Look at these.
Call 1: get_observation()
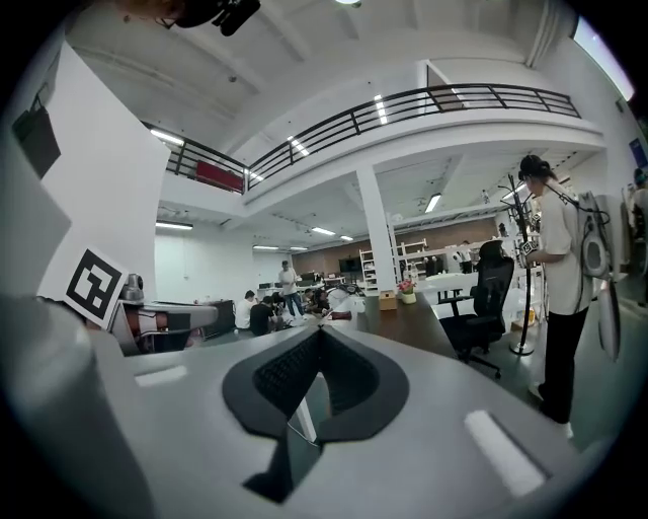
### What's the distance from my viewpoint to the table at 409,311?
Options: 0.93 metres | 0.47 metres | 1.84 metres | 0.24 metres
0.93 metres

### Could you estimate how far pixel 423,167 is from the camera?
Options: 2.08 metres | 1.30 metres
2.08 metres

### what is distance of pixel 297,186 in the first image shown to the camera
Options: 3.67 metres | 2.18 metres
2.18 metres

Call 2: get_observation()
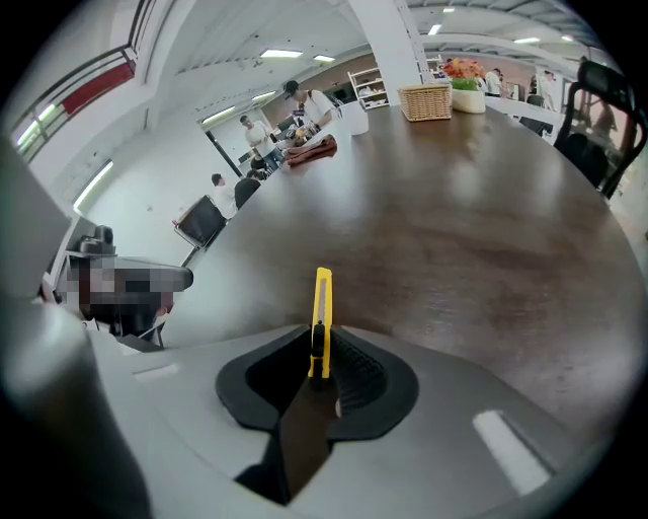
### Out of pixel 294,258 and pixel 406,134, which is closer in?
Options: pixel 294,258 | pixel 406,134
pixel 294,258

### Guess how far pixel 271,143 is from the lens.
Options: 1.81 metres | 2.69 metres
2.69 metres

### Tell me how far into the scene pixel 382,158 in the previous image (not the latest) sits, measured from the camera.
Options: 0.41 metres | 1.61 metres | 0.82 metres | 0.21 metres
1.61 metres

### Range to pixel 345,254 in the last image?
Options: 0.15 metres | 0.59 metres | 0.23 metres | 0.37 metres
0.15 metres

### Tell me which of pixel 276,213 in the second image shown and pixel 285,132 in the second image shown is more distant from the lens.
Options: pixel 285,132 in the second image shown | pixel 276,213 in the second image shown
pixel 285,132 in the second image shown

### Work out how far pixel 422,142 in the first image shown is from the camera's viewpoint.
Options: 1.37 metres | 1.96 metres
1.37 metres

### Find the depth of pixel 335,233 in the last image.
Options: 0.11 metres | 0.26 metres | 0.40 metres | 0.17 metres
0.17 metres

